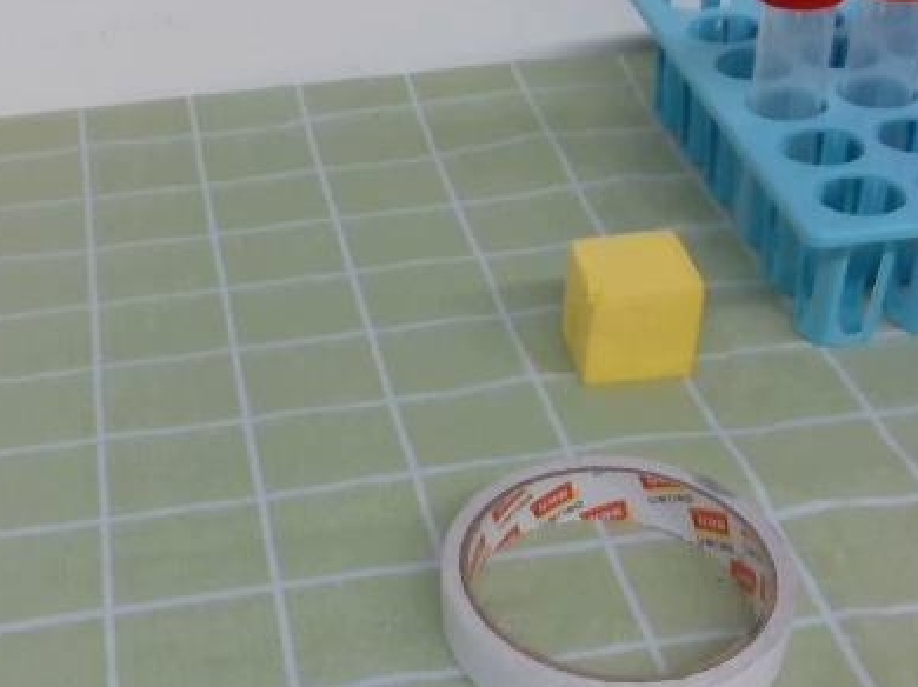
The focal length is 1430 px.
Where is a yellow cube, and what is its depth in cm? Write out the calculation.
Location: (629, 318)
Opposite edges: (626, 236), (639, 379)
Span in pixels = sqrt((639 - 626)**2 + (379 - 236)**2) = 144 px
Physical span ~ 4.8 cm
Depth = focal length * physical span / span in pixels = 1430 * 4.8 / 144 = 47.7 cm
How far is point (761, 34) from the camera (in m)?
0.51
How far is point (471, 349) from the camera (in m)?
0.51
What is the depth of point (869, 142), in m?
0.49
